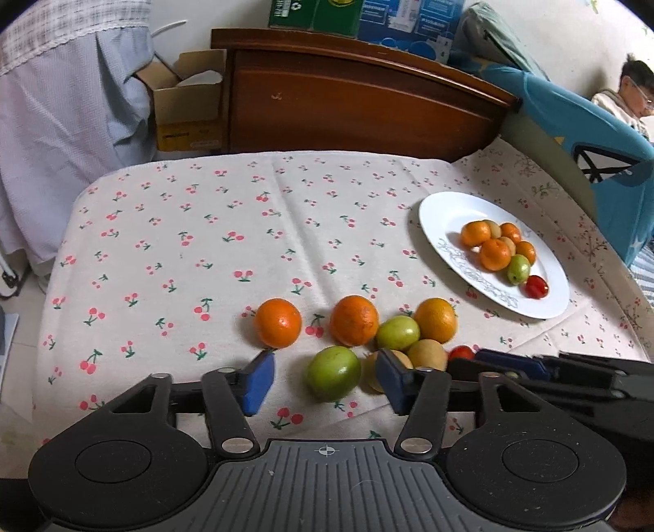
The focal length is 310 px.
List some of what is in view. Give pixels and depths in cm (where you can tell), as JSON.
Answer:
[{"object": "blue chair", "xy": [592, 139]}, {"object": "dark wooden headboard", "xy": [359, 107], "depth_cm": 38.7}, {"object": "green fruit", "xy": [334, 373], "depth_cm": 15.8}, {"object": "cardboard box", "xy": [188, 111], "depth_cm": 43.9}]

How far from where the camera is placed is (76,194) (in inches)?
15.15

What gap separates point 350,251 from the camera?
264 millimetres

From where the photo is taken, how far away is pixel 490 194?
0.418 m

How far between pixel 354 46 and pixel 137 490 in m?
0.438

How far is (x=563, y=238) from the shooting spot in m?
0.334

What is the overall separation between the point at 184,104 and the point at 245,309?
44.6 centimetres

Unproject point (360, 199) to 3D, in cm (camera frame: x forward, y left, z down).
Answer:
(32.2, -3.5, -9.0)

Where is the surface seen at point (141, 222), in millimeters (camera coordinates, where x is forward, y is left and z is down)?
(238, 171, -55)

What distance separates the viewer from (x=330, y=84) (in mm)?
354

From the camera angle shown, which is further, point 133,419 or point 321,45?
point 321,45

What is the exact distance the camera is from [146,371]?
155 millimetres

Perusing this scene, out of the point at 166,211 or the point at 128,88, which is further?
the point at 128,88

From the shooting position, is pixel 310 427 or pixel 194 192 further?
pixel 194 192

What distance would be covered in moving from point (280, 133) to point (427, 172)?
22.4 centimetres

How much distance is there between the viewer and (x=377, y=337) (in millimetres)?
195

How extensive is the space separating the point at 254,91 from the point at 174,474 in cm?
42.4

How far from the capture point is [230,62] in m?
0.310
